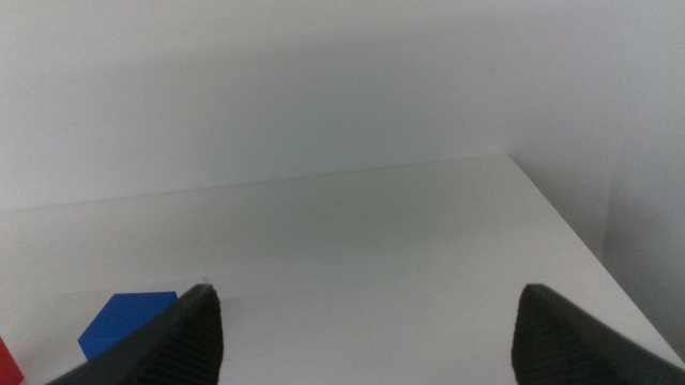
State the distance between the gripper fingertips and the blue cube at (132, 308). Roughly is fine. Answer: 0.29 m
